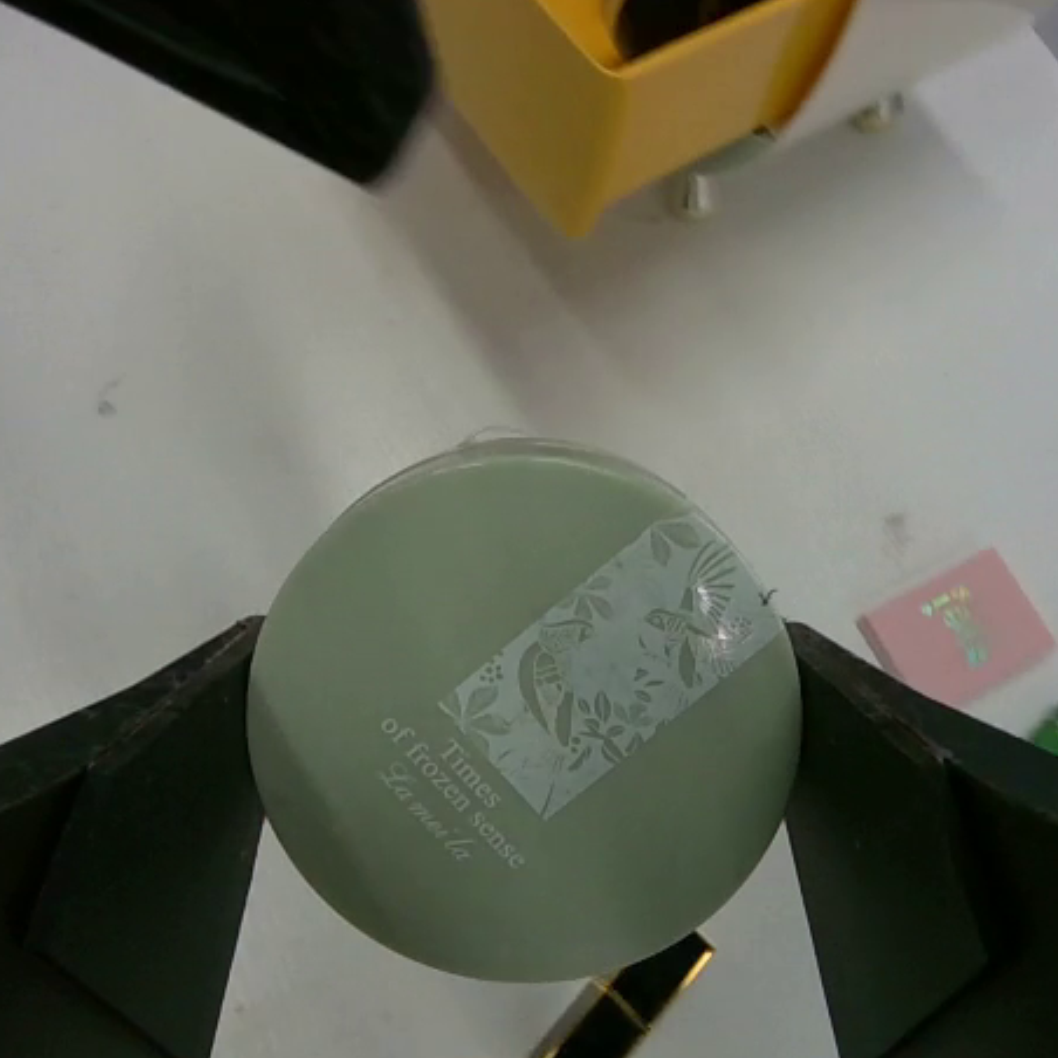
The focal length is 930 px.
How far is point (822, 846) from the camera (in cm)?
11.7
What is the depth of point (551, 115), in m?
0.300
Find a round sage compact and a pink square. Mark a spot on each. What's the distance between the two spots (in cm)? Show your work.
Round sage compact: at (525, 677), depth ~ 11.7 cm
Pink square: at (958, 635), depth ~ 39.8 cm
Gap in the image plane ~ 19.2 cm
Depth gap = 39.8 - 11.7 = 28.1 cm
Distance = sqrt(gap in the image plane**2 + depth gap**2) = sqrt(19.2**2 + 28.1**2) = 34.0 cm
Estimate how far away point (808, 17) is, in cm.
30.1
